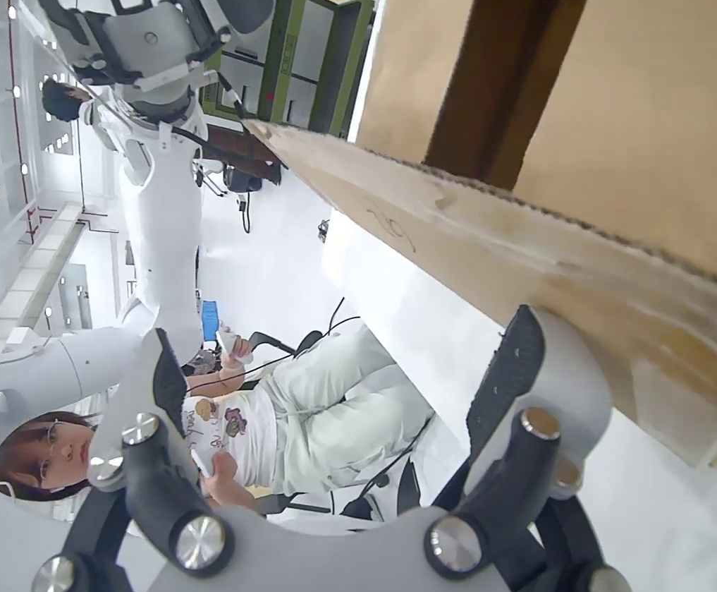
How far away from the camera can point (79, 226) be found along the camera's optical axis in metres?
5.490

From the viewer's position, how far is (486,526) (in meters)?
0.059

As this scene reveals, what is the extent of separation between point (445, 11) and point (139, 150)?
12.61 inches

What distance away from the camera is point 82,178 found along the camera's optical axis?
5.438 m

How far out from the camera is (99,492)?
0.069 meters

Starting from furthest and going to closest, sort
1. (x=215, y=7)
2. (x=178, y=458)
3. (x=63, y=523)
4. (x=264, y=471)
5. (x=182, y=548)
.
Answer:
1. (x=264, y=471)
2. (x=63, y=523)
3. (x=215, y=7)
4. (x=178, y=458)
5. (x=182, y=548)

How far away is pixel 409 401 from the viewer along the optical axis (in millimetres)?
806

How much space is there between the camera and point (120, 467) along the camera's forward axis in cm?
6.9

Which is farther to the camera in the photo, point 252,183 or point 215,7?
point 252,183

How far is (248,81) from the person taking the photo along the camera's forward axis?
5.458ft

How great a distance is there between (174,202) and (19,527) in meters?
0.342

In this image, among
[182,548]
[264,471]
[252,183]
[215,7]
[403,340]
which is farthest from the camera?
[252,183]

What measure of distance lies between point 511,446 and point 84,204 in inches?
295.75

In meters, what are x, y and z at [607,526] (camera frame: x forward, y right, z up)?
(0.266, 0.211, -0.194)

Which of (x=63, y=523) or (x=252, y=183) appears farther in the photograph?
(x=252, y=183)

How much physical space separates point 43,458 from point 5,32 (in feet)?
25.148

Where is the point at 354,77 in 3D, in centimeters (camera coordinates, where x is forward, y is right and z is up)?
(159.4, -2.7, 103.1)

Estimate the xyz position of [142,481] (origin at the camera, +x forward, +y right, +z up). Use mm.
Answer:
(63, -44, -37)

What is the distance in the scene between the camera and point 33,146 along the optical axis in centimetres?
517.2

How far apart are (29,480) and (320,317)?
158.3 centimetres

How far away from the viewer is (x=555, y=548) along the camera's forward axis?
0.067 m

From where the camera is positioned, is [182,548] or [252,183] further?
[252,183]

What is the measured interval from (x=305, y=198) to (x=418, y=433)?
1881 mm
